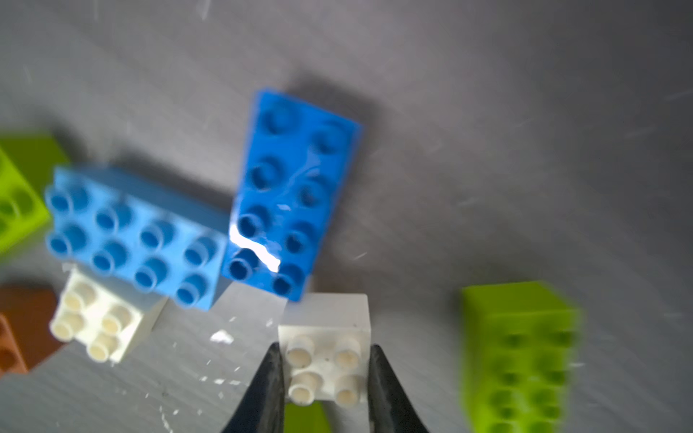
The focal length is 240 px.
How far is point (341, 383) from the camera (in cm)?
8.4
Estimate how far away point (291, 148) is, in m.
0.07
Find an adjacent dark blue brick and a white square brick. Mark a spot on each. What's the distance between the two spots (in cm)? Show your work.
Adjacent dark blue brick: pixel (294, 195), depth ≈ 7.8 cm
White square brick: pixel (325, 369), depth ≈ 8.5 cm
Offset in the image plane ≈ 5.7 cm
Depth offset = 8.5 - 7.8 = 0.7 cm
Total distance = √(offset in the image plane² + depth offset²) = √(5.7² + 0.7²) = 5.7 cm
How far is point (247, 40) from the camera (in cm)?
8.5
